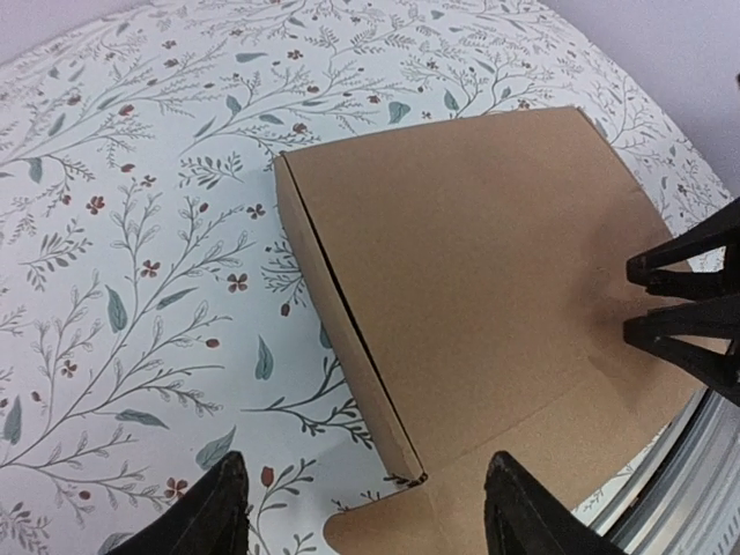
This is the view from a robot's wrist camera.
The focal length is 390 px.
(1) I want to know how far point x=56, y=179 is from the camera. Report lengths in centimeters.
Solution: About 25.1 cm
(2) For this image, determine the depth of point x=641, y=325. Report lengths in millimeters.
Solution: About 150 mm
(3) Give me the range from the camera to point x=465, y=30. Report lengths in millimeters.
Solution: About 425 mm
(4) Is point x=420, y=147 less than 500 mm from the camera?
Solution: Yes
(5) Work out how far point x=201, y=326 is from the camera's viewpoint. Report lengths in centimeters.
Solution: About 22.5 cm
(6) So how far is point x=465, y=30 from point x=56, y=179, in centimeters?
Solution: About 47.9 cm
